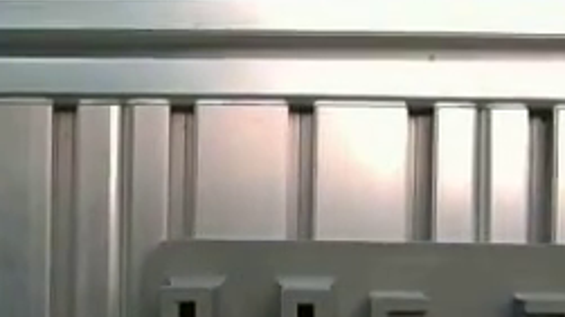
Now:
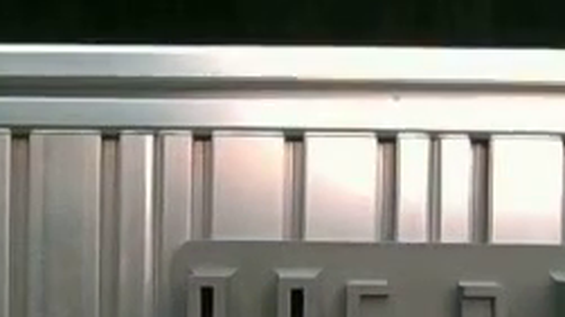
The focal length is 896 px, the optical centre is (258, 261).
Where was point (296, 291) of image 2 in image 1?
[303, 306]
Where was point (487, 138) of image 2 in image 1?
[550, 108]
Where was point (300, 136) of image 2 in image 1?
[309, 106]
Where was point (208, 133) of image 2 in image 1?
[190, 103]
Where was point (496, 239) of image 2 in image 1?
[562, 239]
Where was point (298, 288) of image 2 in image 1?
[306, 303]
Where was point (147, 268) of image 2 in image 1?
[112, 277]
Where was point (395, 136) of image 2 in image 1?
[431, 106]
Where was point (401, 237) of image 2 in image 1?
[440, 236]
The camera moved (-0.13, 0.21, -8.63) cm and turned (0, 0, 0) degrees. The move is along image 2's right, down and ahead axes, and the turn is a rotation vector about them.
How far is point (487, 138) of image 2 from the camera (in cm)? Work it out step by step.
Same point in image 1: (550, 108)
Lens distortion: small
With the camera's turn undone = (550, 108) rotated by (0, 0, 0) degrees = (550, 108)
Parallax in x = 550 - 487 = 63 px
Pixels from centre = 550 - 258 = 292 px
Depth = (focal length * move right - pixels from centre * move ahead) / parallax = (896 * (-0.13) - 292 * (-8.63)) / 63 = (-116.48 - (-2519.96)) / 63 = 2403.48 / 63 = 38.2 cm
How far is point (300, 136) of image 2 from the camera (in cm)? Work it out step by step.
Same point in image 1: (309, 106)
Lens distortion: small
With the camera's turn undone = (309, 106) rotated by (0, 0, 0) degrees = (309, 106)
Parallax in y = 106 - 136 = -30 px
Pixels from centre = 106 - 261 = -155 px
Depth = (focal length * move down - pixels from centre * move ahead) / parallax = (896 * 0.21 - (-155) * (-8.63)) / (-30) = (188.16 - 1337.65) / (-30) = -1149.49 / (-30) = 38.3 cm
